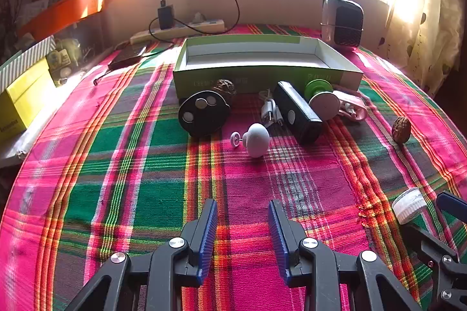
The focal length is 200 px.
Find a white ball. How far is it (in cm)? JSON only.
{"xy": [258, 139], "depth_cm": 14.4}
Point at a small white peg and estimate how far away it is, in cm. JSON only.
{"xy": [235, 139], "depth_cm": 16.4}
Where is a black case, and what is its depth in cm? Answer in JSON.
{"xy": [296, 112], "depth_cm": 16.5}
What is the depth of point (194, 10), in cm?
47.3
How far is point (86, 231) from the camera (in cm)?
10.8
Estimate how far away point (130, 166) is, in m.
0.150
